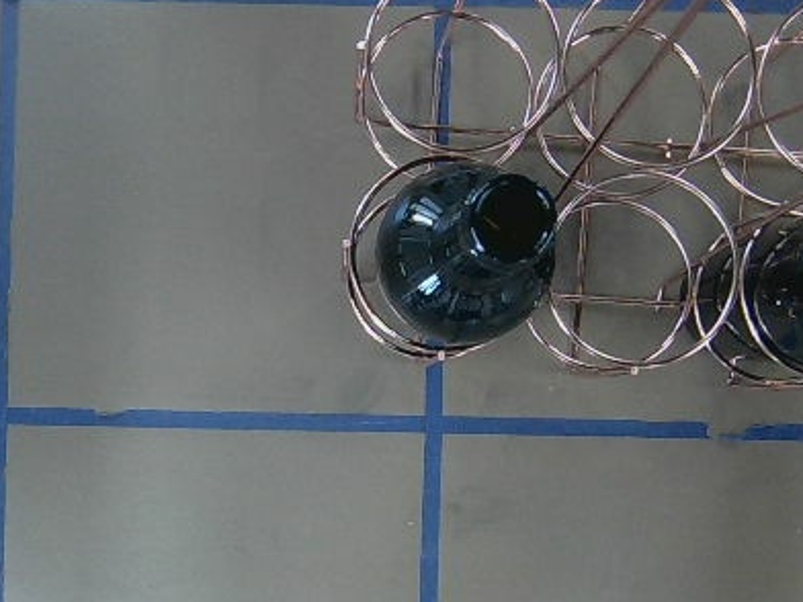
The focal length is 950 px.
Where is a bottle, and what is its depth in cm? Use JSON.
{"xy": [466, 238], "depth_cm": 28.2}
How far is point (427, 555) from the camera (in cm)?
53.4
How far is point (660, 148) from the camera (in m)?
0.530
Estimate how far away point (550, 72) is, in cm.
52.9
